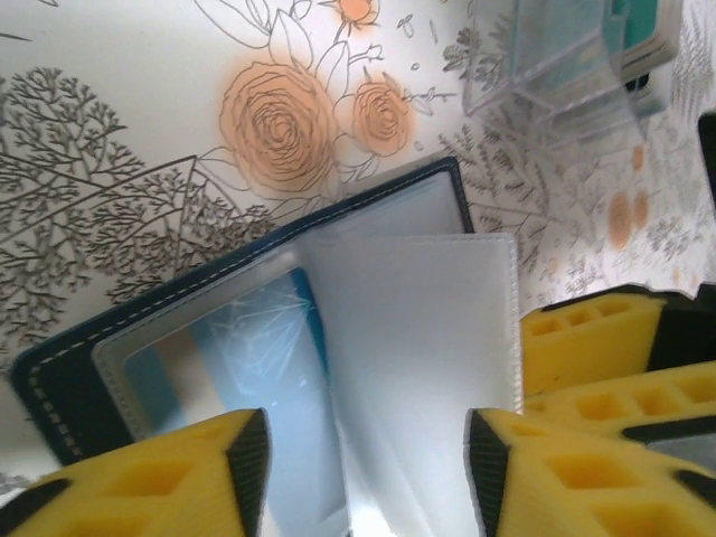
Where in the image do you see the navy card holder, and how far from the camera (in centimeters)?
(67, 392), 9.8 centimeters

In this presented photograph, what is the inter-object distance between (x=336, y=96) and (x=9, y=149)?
0.09 metres

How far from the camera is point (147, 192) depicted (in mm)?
109

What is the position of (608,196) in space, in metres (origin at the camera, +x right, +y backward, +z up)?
(0.161, -0.283, 0.048)

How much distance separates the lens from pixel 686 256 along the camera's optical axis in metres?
0.40

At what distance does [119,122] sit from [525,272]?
0.619 feet

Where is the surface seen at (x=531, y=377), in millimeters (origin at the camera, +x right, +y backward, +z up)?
(59, -150, -37)

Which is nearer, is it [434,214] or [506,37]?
[434,214]

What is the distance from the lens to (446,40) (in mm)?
177

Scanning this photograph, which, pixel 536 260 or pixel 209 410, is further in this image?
pixel 536 260

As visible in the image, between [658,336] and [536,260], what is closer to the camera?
[658,336]

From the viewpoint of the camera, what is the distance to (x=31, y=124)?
0.09 metres

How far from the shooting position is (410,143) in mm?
166

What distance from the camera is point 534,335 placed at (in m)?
0.16

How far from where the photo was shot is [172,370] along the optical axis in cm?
11.2

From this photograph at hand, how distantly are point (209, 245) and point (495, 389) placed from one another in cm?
8.5

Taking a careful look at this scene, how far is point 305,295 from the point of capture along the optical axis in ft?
0.45

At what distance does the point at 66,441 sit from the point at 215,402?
0.112ft

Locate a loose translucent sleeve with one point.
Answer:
(425, 336)
